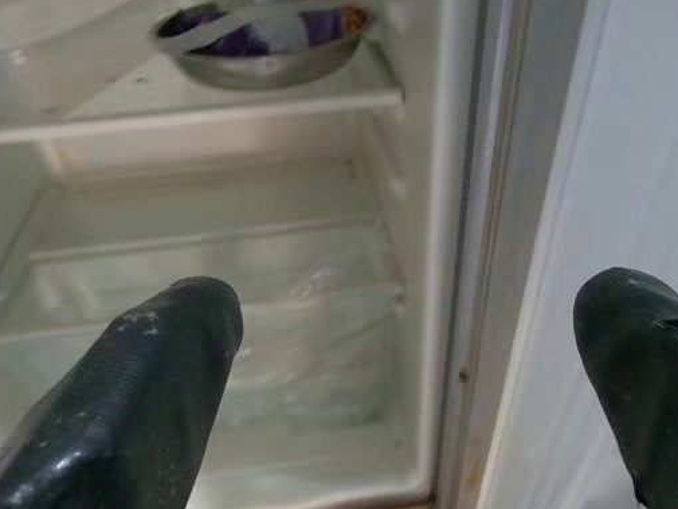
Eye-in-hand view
Am I right that the spot at pixel column 453, row 6 is closer to the camera than the spot at pixel column 185, row 490, or not? Reply YES or NO.
NO
So how far away from us is the spot at pixel column 447, row 404 in this picture (mm)? No need to be exact.
469 millimetres
Can you tell how far the spot at pixel column 454, row 300 is from the camera (mm)? No need to be exact.
418 millimetres
Measure how far the spot at pixel column 591, row 91 and the spot at pixel column 454, row 300 are from each other. I need it in mm. No need to be exact.
211 millimetres
